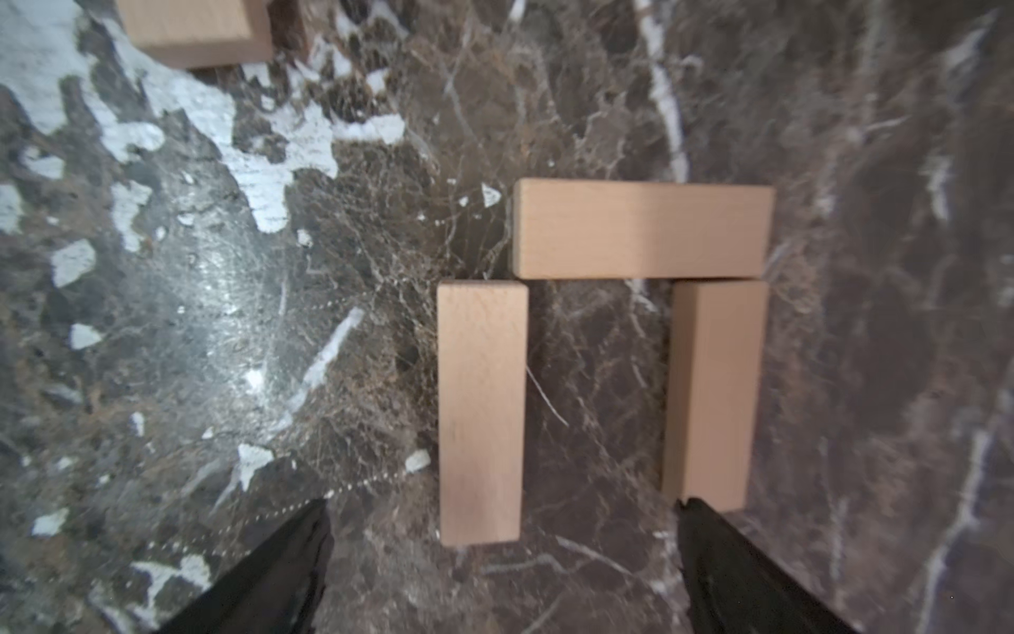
Prompt: how long one of the building blocks is?
Response: 9.1 centimetres, roughly.

Prompt: What is the depth value of the building blocks?
Response: 11.7 centimetres or so.

